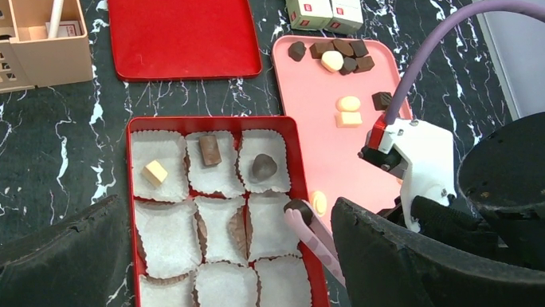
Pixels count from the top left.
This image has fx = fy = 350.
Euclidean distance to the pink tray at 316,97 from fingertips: 40.0 cm
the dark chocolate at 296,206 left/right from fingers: 7.0 cm to the right
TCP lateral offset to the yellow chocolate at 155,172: 8.4 cm to the left
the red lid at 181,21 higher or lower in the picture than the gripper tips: higher
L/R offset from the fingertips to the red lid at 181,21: 7.0 cm to the left
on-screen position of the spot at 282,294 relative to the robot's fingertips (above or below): below
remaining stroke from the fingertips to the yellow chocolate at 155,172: 15.7 cm
